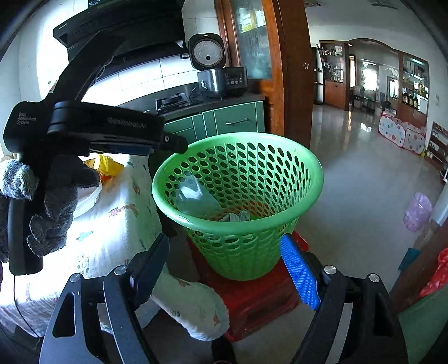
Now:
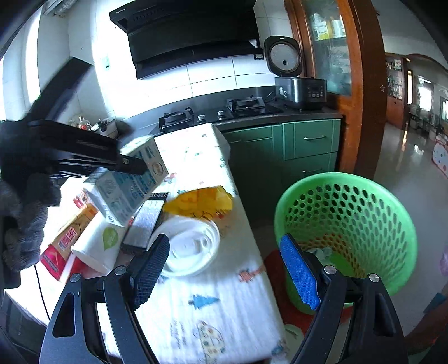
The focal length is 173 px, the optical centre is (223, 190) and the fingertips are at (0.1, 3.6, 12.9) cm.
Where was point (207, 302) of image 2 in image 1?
[86, 235]
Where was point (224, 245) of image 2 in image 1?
[107, 197]
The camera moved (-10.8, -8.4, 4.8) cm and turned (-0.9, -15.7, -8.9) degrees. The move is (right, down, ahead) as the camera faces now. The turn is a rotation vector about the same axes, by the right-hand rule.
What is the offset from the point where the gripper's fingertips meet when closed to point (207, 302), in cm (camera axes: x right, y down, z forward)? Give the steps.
Same point in image 1: (86, 235)
Lens distortion: too large to triangulate
Depth by eye ~ 14.8 cm
Right of the camera ~ -1.6 cm
Down from the camera ~ 11.3 cm
Offset = (right, down, depth) - fingertips = (-1.6, 11.3, 14.8) - (0.1, 3.6, 12.9) = (-1.7, 7.7, 1.9) cm
Would the fingertips close on that exact spot? no
